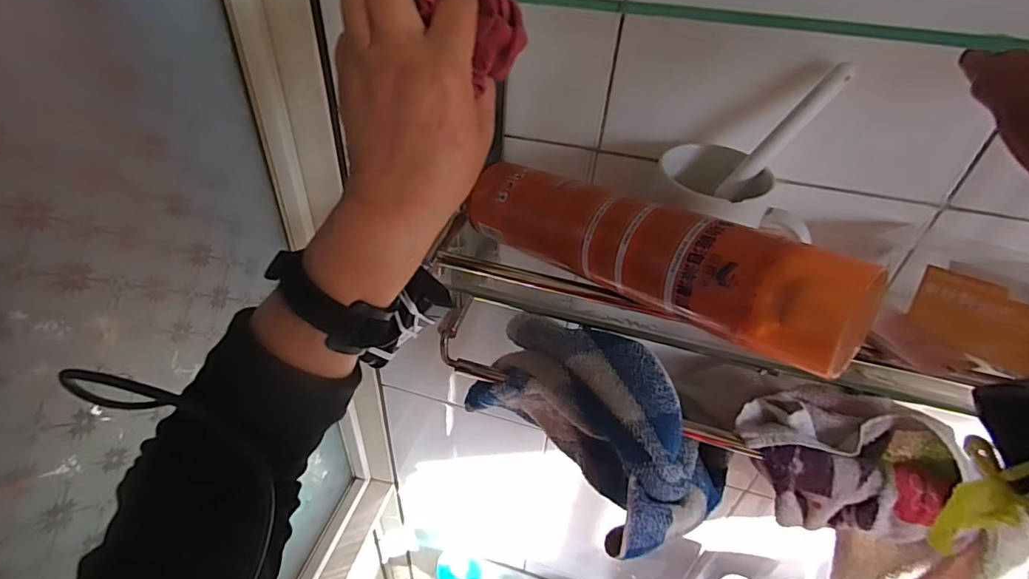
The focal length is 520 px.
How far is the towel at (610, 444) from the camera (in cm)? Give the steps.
Endpoints: (508, 323), (701, 522)
Physical span ≈ 25.4 cm
Span in the image = √((701 − 508)² + (522 − 323)²) = 277 px
Depth = focal length × physical span ÷ span in the image = 520 × 25.4 ÷ 277 = 47.7 cm
